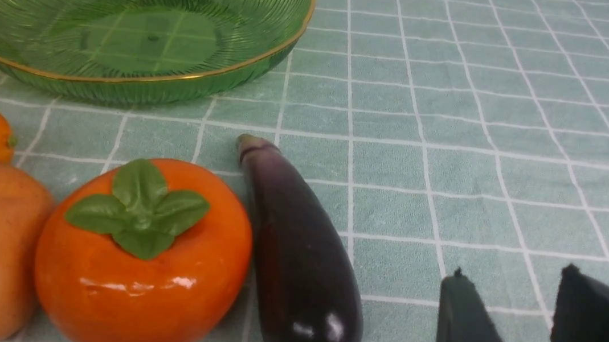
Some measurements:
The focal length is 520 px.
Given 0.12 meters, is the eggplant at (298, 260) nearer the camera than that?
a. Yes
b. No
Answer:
b
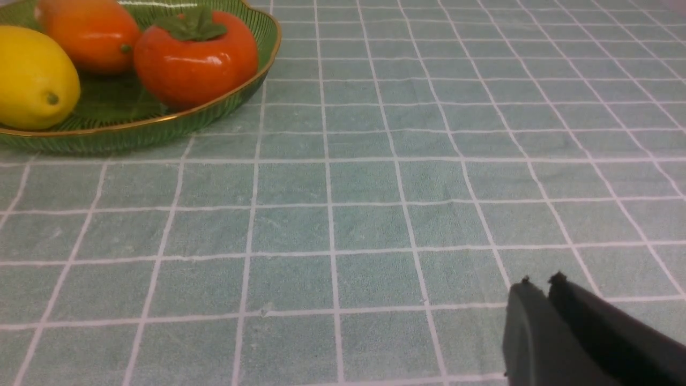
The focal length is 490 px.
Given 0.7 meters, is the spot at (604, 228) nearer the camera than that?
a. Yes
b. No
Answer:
a
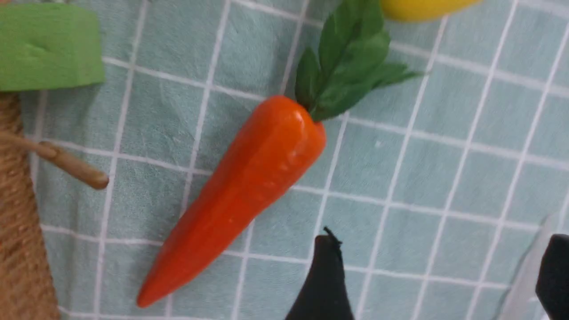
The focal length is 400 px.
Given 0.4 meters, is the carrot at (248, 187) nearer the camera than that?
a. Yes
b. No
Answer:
a
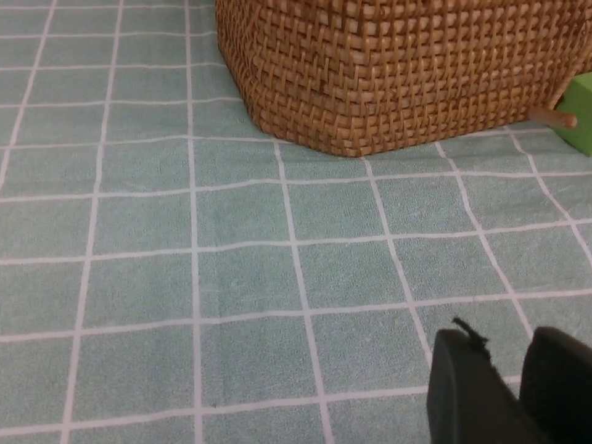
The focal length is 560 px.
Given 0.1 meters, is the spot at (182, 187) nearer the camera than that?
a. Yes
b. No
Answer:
b
